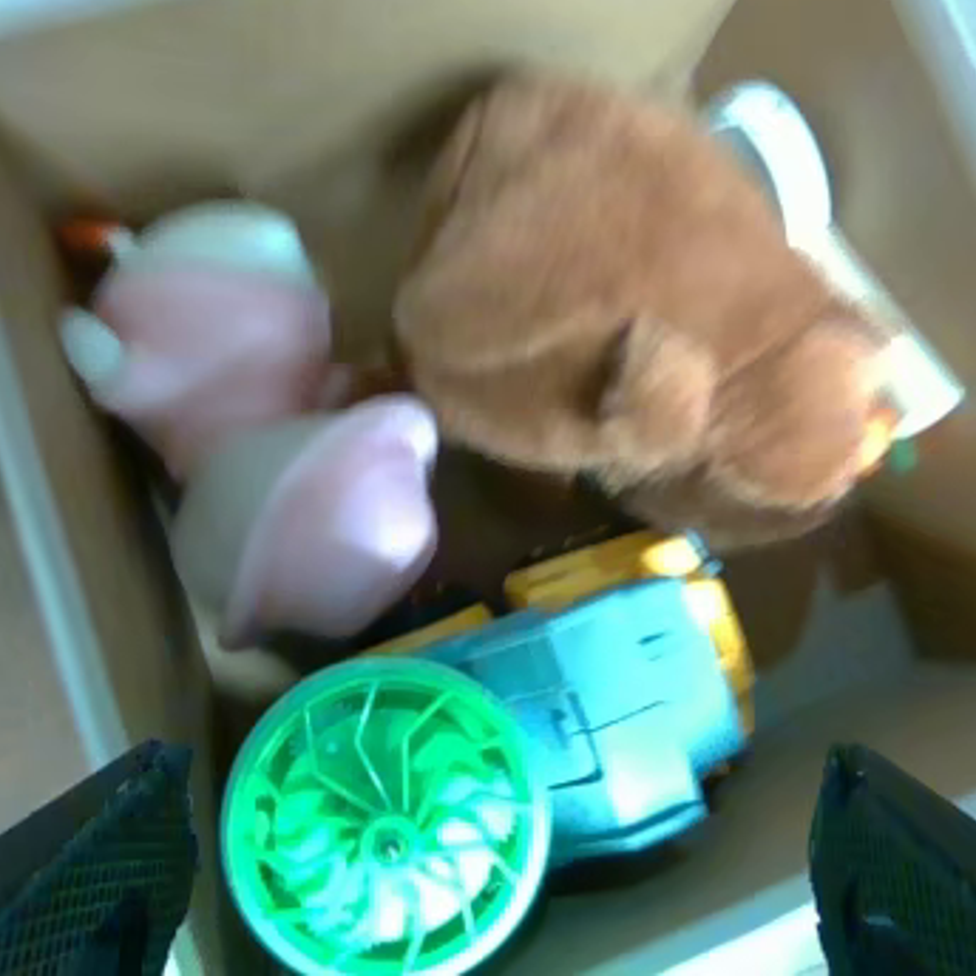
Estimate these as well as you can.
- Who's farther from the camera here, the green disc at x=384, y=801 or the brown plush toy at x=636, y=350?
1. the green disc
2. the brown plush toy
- 2
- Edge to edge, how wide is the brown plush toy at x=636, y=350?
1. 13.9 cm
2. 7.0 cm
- 2
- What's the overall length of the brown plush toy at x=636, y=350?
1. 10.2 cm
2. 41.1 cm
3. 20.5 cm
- 1
